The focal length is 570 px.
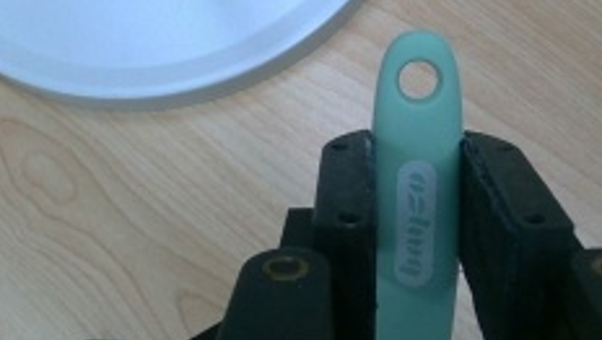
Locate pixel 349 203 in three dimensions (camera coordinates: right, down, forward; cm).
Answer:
(0.7, 0.5, 8.0)

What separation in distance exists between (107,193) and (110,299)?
0.04 metres

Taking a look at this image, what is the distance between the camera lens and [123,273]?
0.20 metres

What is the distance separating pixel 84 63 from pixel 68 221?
0.06 meters

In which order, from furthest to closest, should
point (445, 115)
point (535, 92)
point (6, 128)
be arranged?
point (6, 128) → point (535, 92) → point (445, 115)

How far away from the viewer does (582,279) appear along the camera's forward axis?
65 mm

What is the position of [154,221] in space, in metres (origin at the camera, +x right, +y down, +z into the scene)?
(-0.050, 0.018, 0.206)

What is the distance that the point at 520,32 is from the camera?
20.4 cm

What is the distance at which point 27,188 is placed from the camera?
0.21 meters

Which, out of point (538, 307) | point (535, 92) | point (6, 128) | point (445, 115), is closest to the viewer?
point (538, 307)

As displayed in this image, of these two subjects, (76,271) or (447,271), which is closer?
(447,271)

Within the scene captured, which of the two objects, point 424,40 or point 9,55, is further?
point 9,55

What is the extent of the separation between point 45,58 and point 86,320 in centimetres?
9.4

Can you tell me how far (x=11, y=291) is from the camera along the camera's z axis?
20.7 centimetres

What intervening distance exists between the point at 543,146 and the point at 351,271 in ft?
0.47

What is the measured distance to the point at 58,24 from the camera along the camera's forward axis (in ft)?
0.71

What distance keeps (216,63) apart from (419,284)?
12.8 centimetres

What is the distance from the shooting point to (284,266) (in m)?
0.07

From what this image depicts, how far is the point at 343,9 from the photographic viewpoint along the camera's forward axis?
20.7 centimetres

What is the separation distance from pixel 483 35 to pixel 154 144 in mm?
129

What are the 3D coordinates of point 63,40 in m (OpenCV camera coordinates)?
(-0.086, -0.048, 0.216)

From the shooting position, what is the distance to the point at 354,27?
0.21 metres
